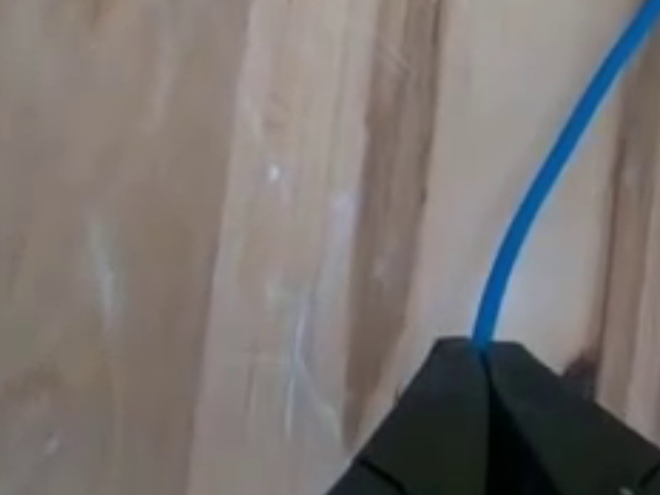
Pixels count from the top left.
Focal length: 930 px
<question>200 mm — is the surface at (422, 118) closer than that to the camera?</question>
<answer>Yes.</answer>
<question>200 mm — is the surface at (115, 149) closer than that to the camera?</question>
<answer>Yes.</answer>
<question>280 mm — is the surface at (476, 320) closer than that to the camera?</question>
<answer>Yes.</answer>
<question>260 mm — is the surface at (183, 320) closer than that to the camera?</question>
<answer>Yes.</answer>
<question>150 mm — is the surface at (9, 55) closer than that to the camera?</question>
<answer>Yes.</answer>
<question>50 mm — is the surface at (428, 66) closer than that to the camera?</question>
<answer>No.</answer>
